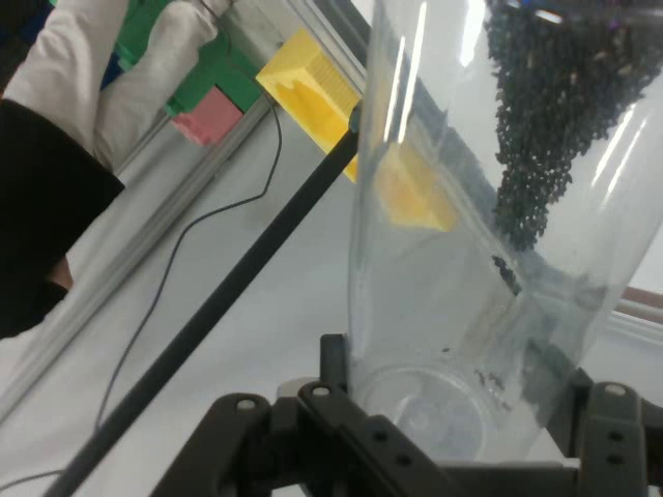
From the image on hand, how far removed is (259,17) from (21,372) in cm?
145.7

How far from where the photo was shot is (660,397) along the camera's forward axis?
76.8 cm

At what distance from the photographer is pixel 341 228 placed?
1544 millimetres

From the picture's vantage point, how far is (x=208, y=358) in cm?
157.3

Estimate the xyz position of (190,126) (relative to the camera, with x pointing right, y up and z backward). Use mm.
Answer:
(-553, 479, -2461)

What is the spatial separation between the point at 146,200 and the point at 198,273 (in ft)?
2.981

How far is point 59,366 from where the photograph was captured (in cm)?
220.5

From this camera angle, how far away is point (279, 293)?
5.074 ft

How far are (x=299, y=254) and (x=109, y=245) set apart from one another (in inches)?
55.49

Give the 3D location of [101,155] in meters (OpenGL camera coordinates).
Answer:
(-0.688, 0.278, -1.885)

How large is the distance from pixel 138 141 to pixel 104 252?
2.719 ft

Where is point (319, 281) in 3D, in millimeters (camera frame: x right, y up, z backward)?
(-28, -76, -1465)

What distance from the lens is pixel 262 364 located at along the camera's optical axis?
139.4 cm

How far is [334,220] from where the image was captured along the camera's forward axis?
1.594 meters

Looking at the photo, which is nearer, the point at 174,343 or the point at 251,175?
the point at 174,343

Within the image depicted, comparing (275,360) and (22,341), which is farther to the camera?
(22,341)

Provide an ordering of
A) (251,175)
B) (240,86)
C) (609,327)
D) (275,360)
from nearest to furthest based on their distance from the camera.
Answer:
(609,327) < (275,360) < (251,175) < (240,86)

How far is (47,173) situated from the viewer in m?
1.681

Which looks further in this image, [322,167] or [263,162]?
[263,162]

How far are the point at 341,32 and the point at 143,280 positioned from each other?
5.661ft

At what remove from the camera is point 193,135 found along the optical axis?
8.232 feet

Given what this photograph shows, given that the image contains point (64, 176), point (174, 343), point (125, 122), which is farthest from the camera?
point (125, 122)

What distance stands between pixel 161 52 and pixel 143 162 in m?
1.282
